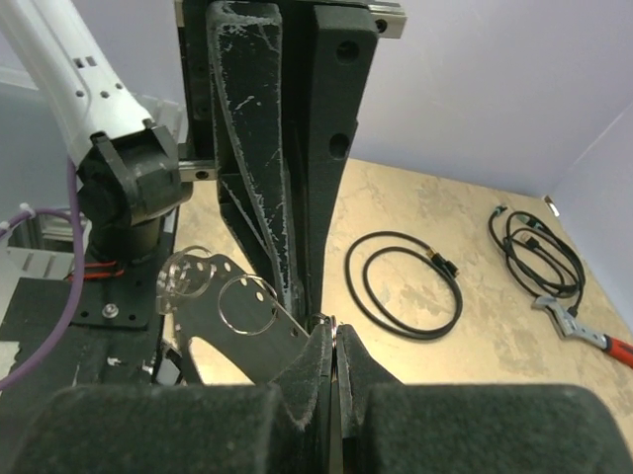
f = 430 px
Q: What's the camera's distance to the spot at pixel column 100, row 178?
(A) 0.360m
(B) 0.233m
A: (A) 0.360m
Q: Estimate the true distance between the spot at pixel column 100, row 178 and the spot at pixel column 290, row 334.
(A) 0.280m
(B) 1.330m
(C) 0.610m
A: (A) 0.280m
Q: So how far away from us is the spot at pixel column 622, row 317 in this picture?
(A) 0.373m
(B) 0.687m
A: (B) 0.687m
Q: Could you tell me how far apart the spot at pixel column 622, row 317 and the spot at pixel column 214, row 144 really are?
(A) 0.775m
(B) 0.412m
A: (A) 0.775m
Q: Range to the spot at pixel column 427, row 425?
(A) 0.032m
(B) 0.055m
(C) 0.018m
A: (A) 0.032m
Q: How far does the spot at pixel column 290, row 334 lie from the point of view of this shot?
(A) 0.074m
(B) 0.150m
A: (B) 0.150m
